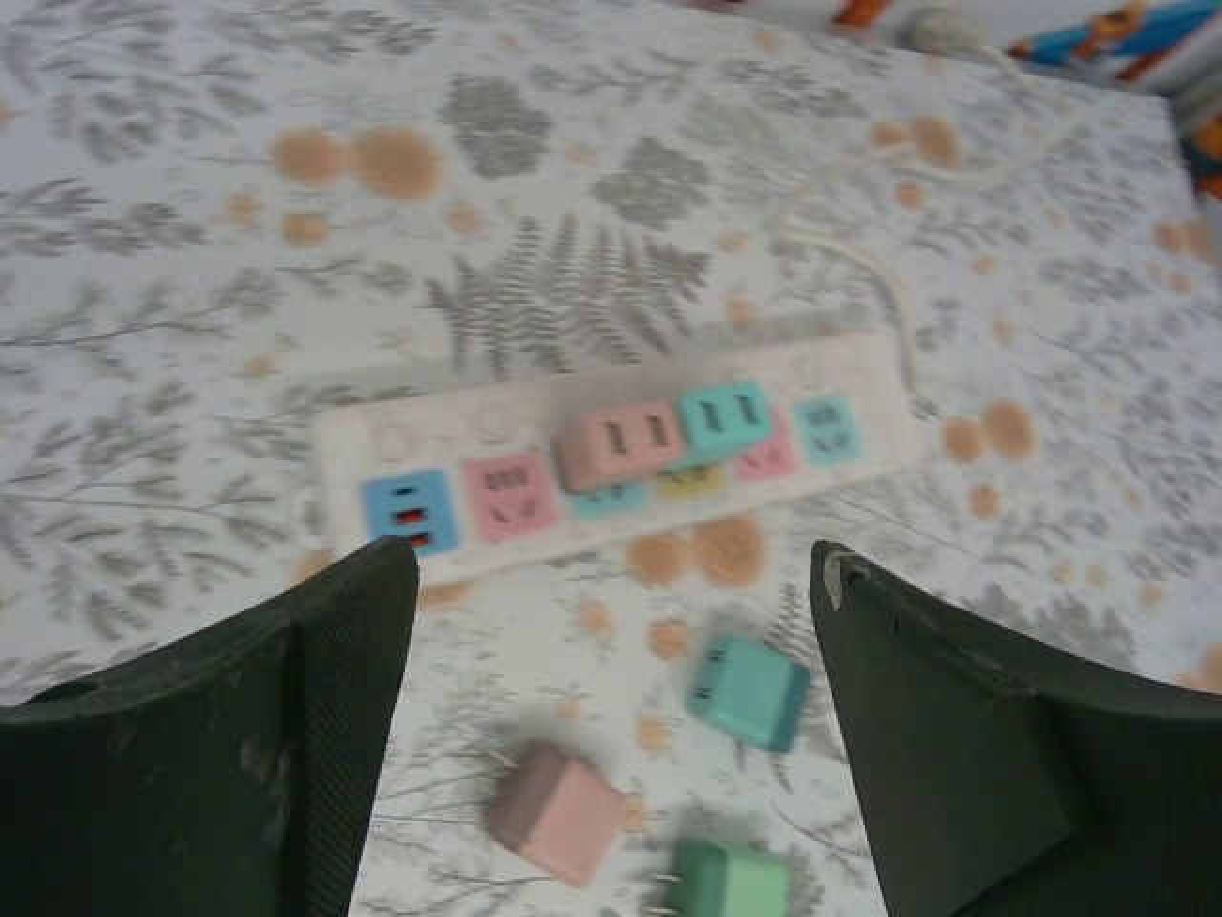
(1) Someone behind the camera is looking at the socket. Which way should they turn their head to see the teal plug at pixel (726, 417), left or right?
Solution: right
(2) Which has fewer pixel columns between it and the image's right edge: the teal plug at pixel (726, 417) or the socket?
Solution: the teal plug
